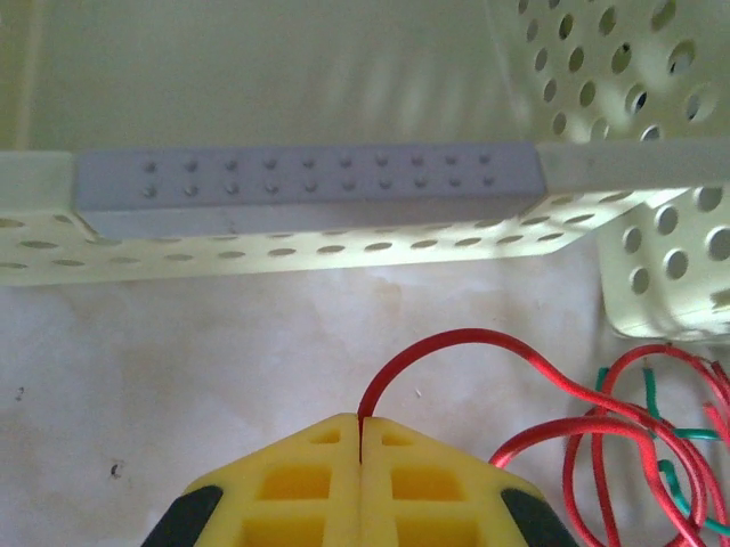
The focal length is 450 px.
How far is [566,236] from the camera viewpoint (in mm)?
149

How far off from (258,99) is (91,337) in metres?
0.10

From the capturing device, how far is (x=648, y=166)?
0.09m

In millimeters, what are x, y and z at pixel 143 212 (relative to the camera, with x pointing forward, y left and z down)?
(69, 33, -10)

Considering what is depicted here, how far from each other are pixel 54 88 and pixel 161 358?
0.353 ft

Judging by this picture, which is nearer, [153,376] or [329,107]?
[153,376]

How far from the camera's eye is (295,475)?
0.240 feet

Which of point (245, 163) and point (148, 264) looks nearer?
point (245, 163)

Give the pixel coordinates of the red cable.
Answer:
(456, 339)

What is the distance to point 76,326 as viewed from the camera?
139 mm

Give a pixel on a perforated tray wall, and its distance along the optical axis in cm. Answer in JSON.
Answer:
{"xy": [342, 245], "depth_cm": 13.2}

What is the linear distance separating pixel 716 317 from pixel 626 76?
7.5 centimetres

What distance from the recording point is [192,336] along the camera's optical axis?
0.14 meters

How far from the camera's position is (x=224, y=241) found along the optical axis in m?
0.12

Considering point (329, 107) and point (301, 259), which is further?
point (329, 107)

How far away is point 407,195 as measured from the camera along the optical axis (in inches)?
3.01

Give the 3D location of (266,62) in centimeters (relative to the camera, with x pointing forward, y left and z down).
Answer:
(17.9, 3.6, -8.6)

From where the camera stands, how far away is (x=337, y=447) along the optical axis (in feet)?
0.25

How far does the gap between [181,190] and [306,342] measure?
0.283 ft
